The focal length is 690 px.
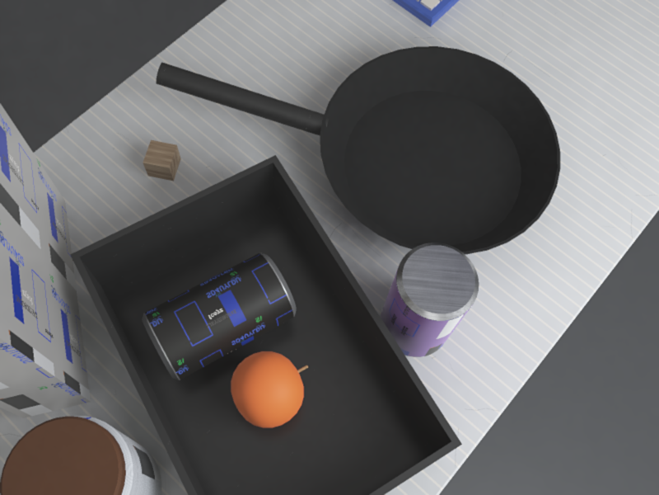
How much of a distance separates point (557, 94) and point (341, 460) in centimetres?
46.3

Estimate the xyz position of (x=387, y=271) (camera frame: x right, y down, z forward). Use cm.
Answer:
(5.7, 2.3, 67.8)

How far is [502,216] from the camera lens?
2.305 ft

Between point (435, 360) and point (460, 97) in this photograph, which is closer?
point (435, 360)

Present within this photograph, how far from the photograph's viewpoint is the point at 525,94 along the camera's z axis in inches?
28.29

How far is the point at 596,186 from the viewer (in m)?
0.726

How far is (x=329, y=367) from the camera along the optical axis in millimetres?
634

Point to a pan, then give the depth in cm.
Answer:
(422, 144), 73.2 cm

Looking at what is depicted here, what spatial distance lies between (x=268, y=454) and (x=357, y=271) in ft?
0.624

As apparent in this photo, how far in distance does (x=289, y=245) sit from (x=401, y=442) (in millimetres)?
214

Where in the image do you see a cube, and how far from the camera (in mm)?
[161, 160], 684 mm

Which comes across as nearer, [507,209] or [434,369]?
[434,369]

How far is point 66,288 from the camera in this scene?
0.617 metres

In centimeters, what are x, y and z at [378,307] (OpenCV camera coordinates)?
(4.7, 5.7, 66.3)

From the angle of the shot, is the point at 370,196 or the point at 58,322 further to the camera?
the point at 370,196

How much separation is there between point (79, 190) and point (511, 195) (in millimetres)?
440

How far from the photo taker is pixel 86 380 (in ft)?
2.016

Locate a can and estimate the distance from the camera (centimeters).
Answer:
(429, 297), 53.9 centimeters

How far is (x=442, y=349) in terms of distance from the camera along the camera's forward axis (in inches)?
25.55

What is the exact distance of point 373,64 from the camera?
0.723 meters
